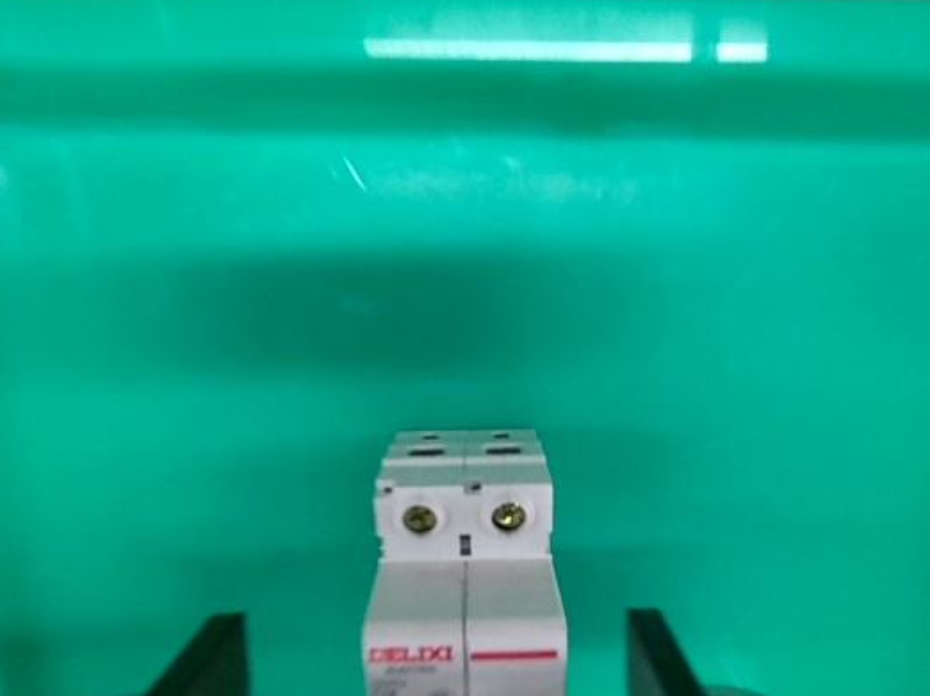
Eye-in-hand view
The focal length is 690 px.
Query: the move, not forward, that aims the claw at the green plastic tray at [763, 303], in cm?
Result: right: 8.0 centimeters and up: 7.7 centimeters
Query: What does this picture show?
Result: A white two-pole circuit breaker sits on a shiny green surface, with the dark tips of a gripper on either side at the bottom edge.
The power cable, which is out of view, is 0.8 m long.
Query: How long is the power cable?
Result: The power cable is 0.8 m long.
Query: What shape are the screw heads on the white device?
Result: The screw heads are round.
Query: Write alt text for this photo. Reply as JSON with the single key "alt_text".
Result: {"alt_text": "A white DELIXI circuit breaker on a glossy green surface, seen from a gripper's camera"}
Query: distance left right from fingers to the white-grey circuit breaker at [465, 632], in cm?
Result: right: 0.8 centimeters
